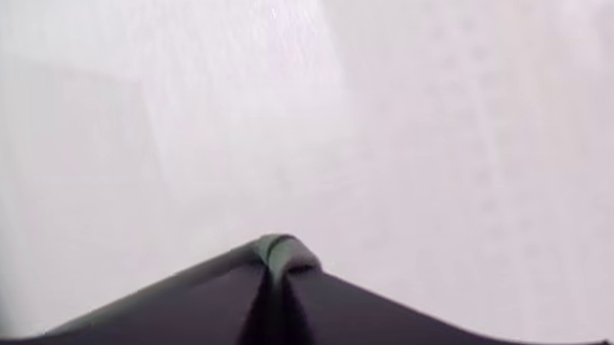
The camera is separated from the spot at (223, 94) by 25.0 inches.
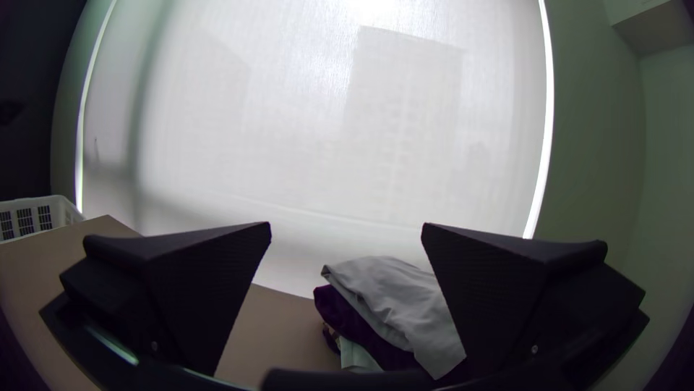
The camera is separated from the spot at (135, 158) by 25.9 inches.
